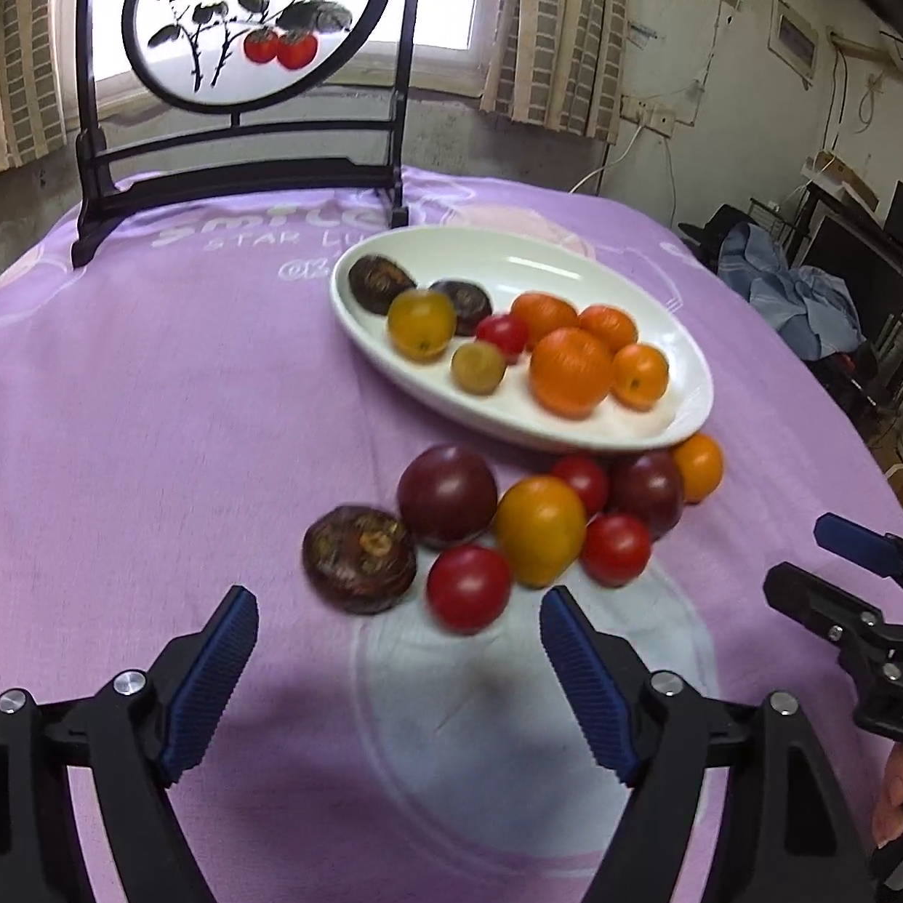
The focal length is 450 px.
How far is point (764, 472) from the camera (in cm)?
22.9
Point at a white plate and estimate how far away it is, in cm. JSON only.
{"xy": [507, 264], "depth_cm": 33.2}
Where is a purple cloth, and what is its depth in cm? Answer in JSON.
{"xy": [127, 438], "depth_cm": 20.1}
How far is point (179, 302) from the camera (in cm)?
28.1
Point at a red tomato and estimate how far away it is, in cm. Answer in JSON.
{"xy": [470, 579], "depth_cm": 14.7}
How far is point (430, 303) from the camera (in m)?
0.22
